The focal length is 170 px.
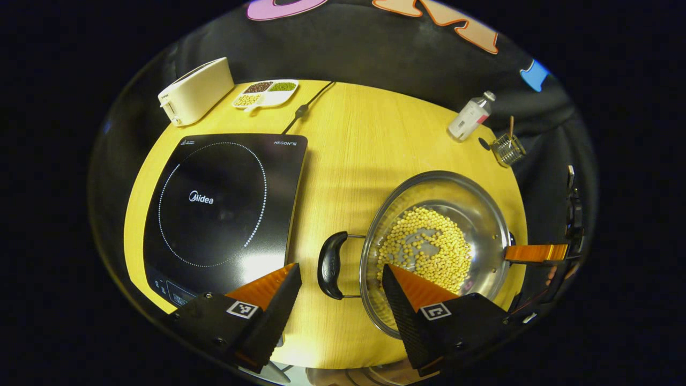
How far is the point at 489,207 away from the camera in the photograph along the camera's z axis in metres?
0.206

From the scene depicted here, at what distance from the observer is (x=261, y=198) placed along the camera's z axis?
7.67 inches

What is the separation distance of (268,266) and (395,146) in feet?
0.996

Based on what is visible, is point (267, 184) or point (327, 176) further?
point (327, 176)

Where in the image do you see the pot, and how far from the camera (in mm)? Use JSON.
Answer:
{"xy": [482, 214], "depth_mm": 219}

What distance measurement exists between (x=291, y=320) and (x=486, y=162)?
57.5 cm

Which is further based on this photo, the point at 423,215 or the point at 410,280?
the point at 423,215

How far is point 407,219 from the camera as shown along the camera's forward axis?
0.240 meters

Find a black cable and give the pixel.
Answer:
(304, 109)

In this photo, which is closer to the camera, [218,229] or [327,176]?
[218,229]

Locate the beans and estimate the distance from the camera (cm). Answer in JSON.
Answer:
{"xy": [426, 249], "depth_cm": 22.8}

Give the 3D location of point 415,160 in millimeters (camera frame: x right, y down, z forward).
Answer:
(135, -82, 297)

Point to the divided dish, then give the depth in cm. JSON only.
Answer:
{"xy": [266, 94], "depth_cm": 30.8}

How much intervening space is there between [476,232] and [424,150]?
0.682 feet

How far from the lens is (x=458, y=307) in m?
0.057

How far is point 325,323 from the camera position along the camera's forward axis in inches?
7.22

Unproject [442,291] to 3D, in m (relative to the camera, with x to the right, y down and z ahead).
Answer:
(0.066, 0.072, 0.085)

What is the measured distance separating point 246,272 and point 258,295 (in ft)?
0.336

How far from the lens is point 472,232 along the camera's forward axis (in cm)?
23.3

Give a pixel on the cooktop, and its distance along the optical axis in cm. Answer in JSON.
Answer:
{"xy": [225, 209], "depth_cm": 18.1}

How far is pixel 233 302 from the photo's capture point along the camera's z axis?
0.063 meters

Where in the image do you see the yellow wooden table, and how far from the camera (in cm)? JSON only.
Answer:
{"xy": [348, 139], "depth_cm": 29.7}

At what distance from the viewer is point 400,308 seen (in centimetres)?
8.8
